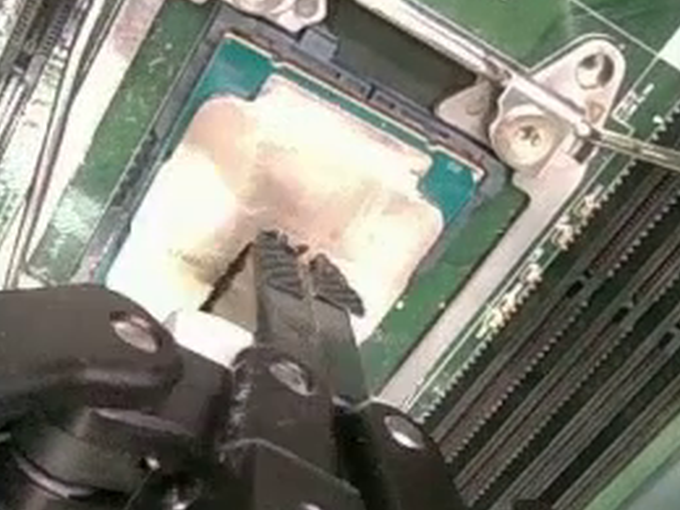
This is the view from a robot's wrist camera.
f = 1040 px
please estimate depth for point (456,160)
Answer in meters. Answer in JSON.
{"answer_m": 0.164}
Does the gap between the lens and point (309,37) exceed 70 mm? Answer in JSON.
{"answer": true}
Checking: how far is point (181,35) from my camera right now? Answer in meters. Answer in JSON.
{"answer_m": 0.154}
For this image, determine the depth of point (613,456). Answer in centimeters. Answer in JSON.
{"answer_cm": 19.8}
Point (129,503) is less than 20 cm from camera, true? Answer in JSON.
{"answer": true}
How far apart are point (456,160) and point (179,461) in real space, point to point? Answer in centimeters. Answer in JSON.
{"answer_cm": 7.6}
